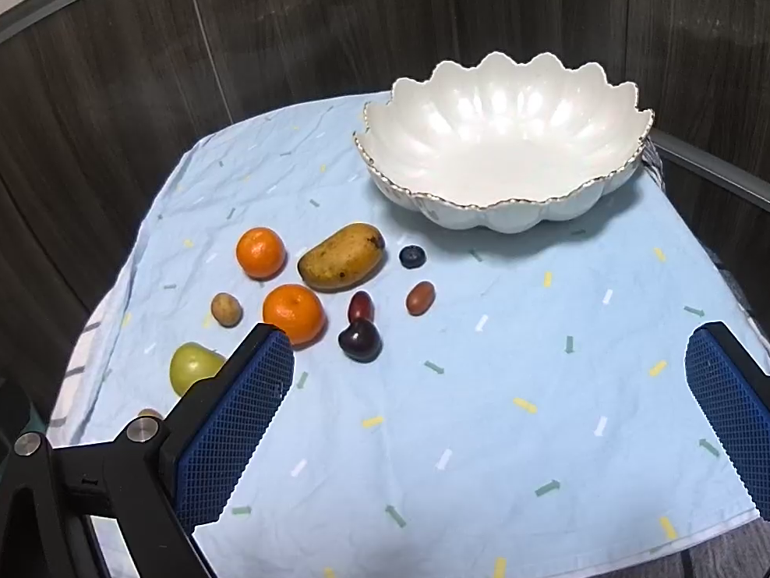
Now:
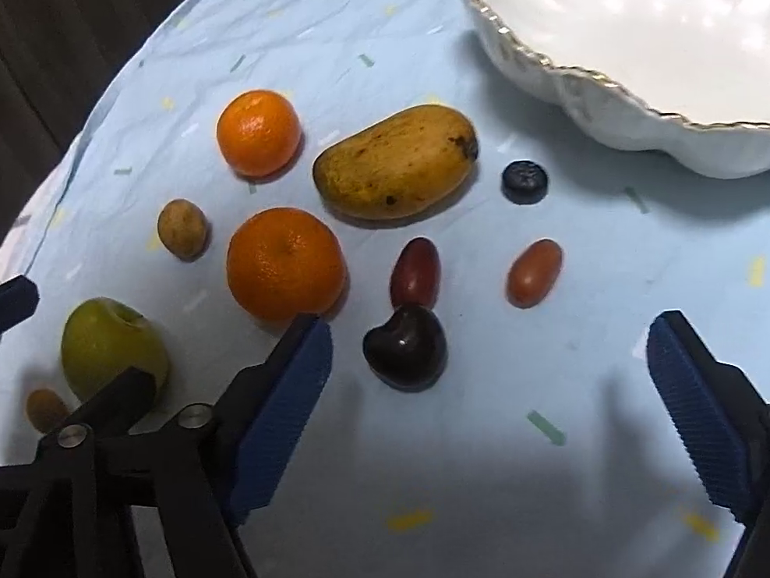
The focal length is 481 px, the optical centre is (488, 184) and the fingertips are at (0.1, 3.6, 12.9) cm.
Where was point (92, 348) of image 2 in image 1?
[195, 363]
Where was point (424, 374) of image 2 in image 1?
[370, 352]
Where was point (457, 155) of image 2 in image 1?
[372, 248]
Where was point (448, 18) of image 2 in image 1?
[360, 169]
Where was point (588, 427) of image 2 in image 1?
[457, 364]
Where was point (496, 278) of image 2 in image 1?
[401, 304]
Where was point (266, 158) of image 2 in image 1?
[269, 266]
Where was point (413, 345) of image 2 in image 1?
[362, 337]
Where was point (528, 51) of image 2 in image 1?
[398, 187]
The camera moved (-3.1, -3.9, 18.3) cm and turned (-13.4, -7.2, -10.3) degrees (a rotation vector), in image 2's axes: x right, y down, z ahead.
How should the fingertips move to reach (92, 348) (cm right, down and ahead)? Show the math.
Match in image 1: (195, 363)
Lens distortion: too large to triangulate
Estimated depth ≈ 12.2 cm
Right of the camera ≈ -14.4 cm
Down from the camera ≈ 5.9 cm
Offset = (right, down, depth) − fingertips = (-14.4, 5.9, 12.2) − (0.1, 3.6, 12.9) = (-14.5, 2.3, -0.7) cm
Would closing now pinch that exact spot? no
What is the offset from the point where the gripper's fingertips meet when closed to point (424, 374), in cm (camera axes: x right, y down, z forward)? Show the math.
Match in image 1: (370, 352)
Lens distortion: small
With the camera's turn undone = (370, 352) rotated by (13.4, 7.2, 10.3) degrees = (420, 215)
Disparity in y = 215 − 374 = -159 px
Pixels from centre = 215 − 184 = 31 px
Depth = (focal length × move down − pixels from centre × move ahead) / disparity = (481 × (-3.9) − 31 × 18.3) / (-159) = (-1875.9 − 567.3) / (-159) = -2443.2 / (-159) = 15.4 cm
Right of the camera ≈ -2.2 cm
Down from the camera ≈ 6.4 cm
Offset = (right, down, depth) − fingertips = (-2.2, 6.4, 15.4) − (0.1, 3.6, 12.9) = (-2.3, 2.8, 2.5) cm
Would closing now pinch that exact spot? no
